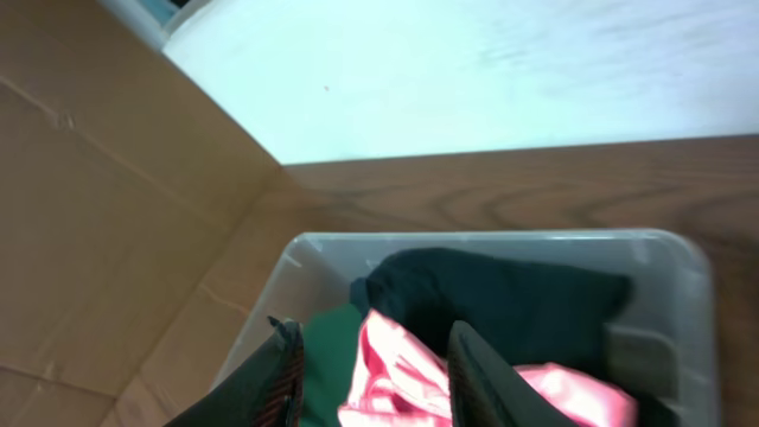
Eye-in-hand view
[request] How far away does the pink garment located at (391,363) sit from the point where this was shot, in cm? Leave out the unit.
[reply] 25.9
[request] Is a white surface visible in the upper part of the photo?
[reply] Yes, a white surface is visible in the upper part of the photo.
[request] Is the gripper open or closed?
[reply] The gripper is open.
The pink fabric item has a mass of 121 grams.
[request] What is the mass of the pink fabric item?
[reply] The mass of the pink fabric item is 121 grams.
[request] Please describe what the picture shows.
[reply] The picture shows two dark gripper fingers above a translucent bin holding pink and dark fabric items, with a brown surface beneath the bin, brown cardboard on the left and a white surface behind.
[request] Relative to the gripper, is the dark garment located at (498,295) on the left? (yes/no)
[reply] No
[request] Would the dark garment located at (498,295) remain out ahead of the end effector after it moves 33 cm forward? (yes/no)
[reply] No
